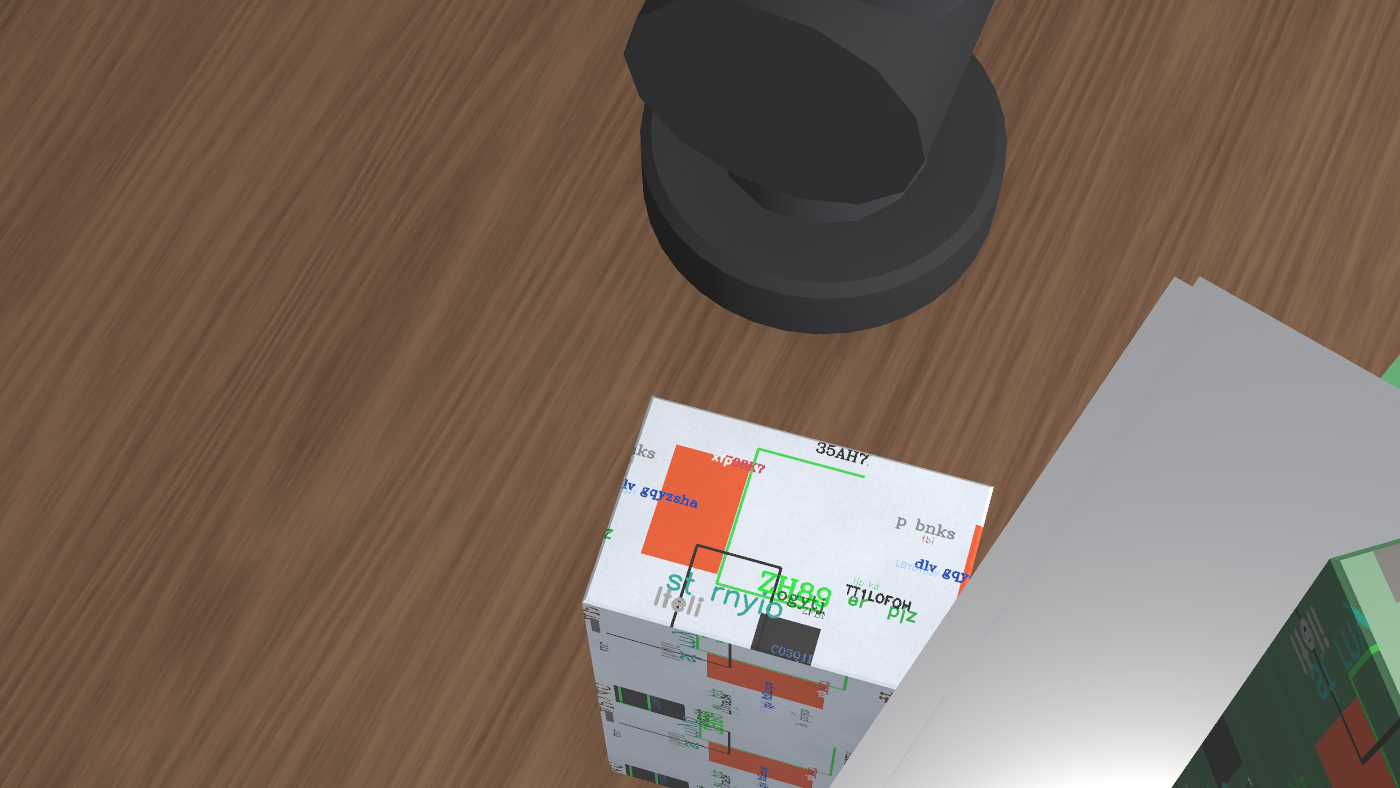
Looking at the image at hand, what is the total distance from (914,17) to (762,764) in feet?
0.740

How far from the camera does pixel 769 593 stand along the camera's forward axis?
575mm

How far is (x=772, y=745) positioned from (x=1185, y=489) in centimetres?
20.2

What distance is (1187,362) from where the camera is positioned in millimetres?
490

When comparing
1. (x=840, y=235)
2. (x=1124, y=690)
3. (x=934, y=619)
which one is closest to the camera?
(x=1124, y=690)

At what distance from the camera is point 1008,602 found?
46.6cm

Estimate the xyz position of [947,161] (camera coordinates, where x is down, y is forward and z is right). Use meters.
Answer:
(-0.081, 0.777, 0.087)

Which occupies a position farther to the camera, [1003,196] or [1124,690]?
[1003,196]

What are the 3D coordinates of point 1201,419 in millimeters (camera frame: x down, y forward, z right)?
(6, 484, 109)

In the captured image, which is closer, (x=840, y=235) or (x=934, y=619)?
(x=934, y=619)

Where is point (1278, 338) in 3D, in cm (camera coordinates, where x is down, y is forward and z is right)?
(-1.2, 49.2, 12.8)

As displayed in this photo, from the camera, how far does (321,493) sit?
0.764m

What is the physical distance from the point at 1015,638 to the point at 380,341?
0.378 m

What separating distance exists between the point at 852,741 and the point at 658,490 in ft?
0.304

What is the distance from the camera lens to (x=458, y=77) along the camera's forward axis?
0.836 m

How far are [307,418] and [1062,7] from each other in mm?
324

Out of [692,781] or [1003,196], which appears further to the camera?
[1003,196]

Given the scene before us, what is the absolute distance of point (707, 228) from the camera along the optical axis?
76.7 cm

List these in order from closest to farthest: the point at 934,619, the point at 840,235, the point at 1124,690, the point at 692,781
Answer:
the point at 1124,690 < the point at 934,619 < the point at 692,781 < the point at 840,235

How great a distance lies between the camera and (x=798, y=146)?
693 millimetres

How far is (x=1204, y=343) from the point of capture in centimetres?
49.2

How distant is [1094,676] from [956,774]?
3.6 cm

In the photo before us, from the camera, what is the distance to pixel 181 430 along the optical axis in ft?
2.541
